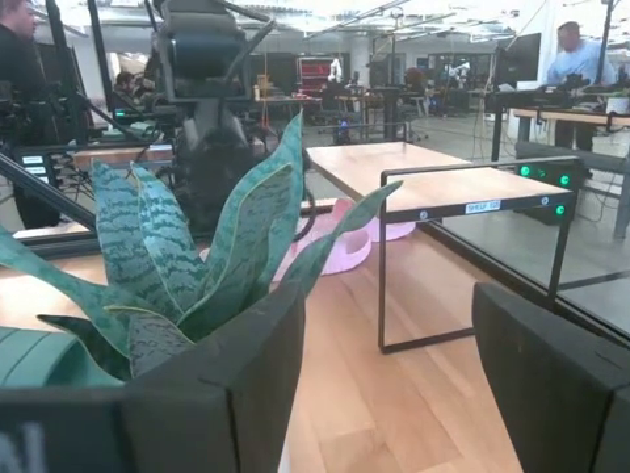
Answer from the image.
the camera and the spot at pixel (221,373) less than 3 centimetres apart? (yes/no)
No.

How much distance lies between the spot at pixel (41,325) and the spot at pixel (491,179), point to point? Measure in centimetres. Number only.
52.3

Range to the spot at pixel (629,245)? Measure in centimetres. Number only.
283.1

